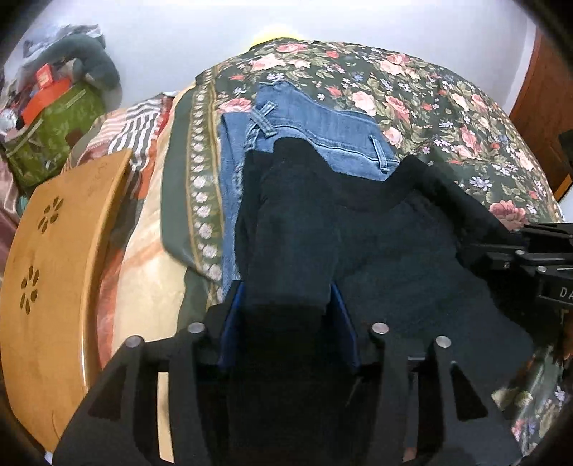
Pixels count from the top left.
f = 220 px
| farther from viewpoint the dark pants at (394, 251) vs the spot at (127, 223) | The spot at (127, 223) |
| floral bedspread pixel | (448, 108) |
| sensor-to-spot at (412, 153) distance | 26.0 centimetres |
